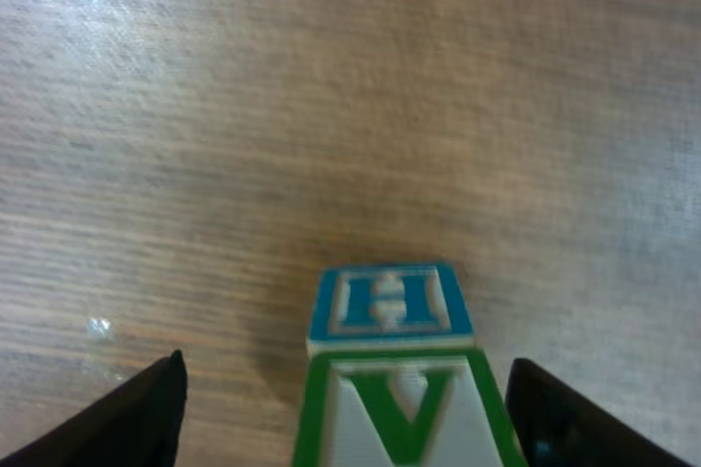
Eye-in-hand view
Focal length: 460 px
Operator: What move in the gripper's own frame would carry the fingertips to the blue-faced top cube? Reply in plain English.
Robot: Approximately 0.01 meters to the right, 0.02 meters up and 0.00 meters forward.
